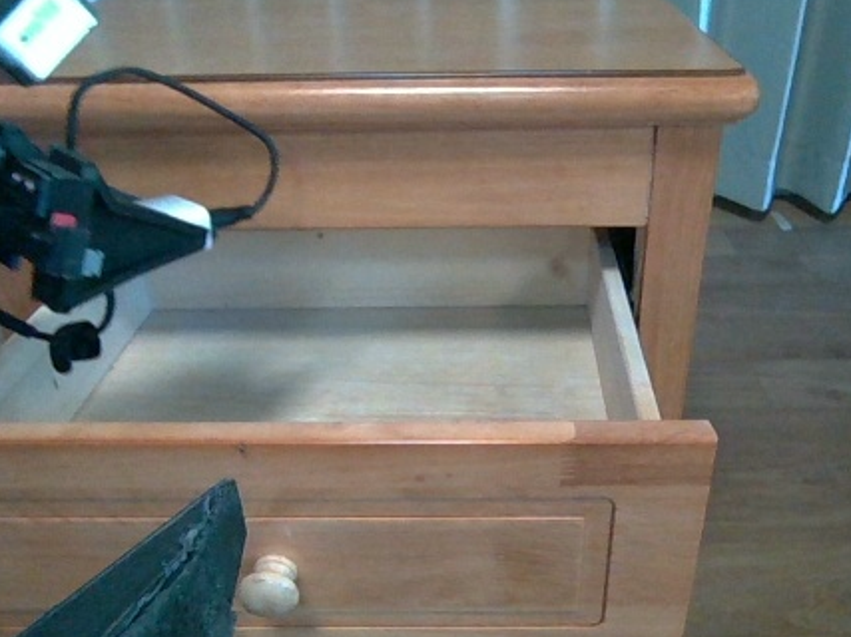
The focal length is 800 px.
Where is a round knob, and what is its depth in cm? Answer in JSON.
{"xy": [270, 592], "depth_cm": 32.9}
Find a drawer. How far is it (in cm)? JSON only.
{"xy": [423, 403], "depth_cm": 50.1}
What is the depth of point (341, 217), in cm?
46.4
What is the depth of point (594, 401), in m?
0.497
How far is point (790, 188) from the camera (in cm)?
146.0
